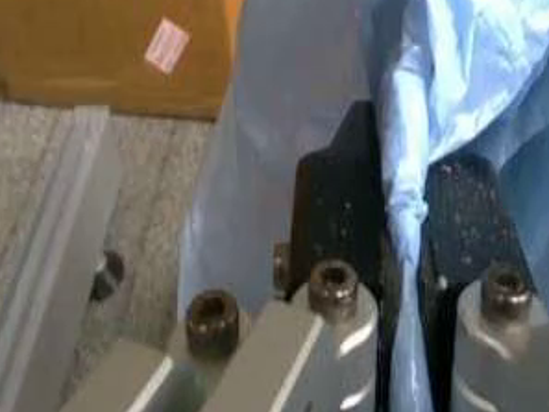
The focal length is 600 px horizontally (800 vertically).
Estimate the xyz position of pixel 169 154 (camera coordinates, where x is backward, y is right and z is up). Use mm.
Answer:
(-630, -106, 41)

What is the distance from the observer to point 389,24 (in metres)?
0.108

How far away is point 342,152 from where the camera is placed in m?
0.112

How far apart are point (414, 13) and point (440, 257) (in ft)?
0.108

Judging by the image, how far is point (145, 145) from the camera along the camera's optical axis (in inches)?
25.08

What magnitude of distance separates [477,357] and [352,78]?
0.060 meters

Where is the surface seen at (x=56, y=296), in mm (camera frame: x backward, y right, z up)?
(-457, -155, -48)

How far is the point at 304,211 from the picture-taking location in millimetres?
103

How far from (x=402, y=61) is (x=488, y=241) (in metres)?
0.028

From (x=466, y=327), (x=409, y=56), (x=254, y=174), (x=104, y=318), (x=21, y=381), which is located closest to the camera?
(x=466, y=327)

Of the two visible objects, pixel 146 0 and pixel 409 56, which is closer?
pixel 409 56

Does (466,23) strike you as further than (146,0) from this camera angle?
No

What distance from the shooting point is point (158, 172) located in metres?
0.618

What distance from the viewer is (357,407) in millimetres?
90

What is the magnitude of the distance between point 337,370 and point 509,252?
3.2 centimetres

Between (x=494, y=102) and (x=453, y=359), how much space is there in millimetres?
43

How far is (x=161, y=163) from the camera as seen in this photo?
2.050 ft

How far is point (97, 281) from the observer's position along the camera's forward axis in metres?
0.546

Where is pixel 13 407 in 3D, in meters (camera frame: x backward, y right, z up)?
(-0.409, -0.163, -0.094)

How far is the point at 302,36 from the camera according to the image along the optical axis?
13.9cm

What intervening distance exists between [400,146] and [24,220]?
1.837 ft

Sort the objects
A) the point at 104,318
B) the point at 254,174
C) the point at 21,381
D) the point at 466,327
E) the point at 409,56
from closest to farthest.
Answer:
the point at 466,327 → the point at 409,56 → the point at 254,174 → the point at 21,381 → the point at 104,318

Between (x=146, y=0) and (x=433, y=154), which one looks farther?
(x=146, y=0)
